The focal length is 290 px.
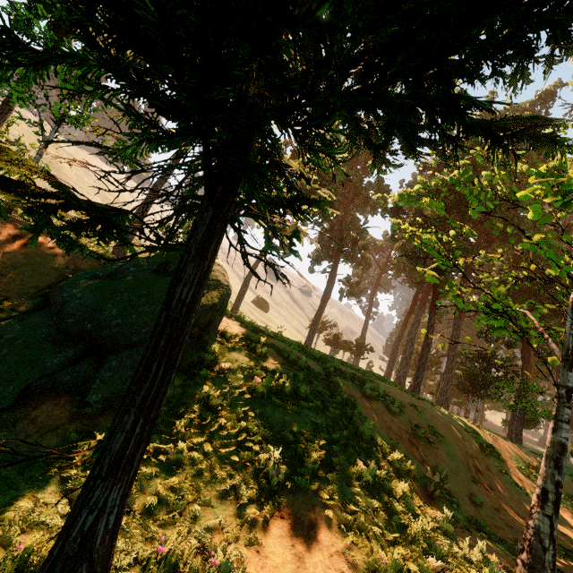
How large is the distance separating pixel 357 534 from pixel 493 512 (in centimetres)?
985

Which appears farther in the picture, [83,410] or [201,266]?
[83,410]

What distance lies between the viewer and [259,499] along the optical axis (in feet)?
16.1

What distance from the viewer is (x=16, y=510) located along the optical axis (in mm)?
3699

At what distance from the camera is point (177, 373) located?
281 inches

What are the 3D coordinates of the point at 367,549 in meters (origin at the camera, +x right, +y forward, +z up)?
(1.25, 4.41, -4.05)

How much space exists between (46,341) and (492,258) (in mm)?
13052

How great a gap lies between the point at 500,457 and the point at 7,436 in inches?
752

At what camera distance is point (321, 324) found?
2133 inches

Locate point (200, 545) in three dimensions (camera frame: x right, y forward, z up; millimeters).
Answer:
(-1176, 3900, -3529)

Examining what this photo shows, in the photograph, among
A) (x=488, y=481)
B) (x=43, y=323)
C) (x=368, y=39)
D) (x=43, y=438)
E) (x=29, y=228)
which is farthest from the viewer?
(x=488, y=481)

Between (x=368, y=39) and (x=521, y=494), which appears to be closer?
(x=368, y=39)

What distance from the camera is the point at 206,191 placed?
131 inches

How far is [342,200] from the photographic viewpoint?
35.1m

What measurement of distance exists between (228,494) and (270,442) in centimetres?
148

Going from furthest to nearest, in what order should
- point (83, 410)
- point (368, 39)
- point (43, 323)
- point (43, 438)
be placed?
point (43, 323)
point (83, 410)
point (43, 438)
point (368, 39)

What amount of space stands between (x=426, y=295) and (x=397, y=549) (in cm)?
3074

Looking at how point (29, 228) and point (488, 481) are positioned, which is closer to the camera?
point (29, 228)

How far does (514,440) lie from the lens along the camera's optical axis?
76.8 feet

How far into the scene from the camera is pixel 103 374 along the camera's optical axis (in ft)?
20.0

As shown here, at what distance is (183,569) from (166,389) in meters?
2.28

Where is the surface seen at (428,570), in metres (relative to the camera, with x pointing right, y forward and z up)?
(2.20, 4.43, -4.40)

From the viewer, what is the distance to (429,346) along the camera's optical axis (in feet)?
67.1
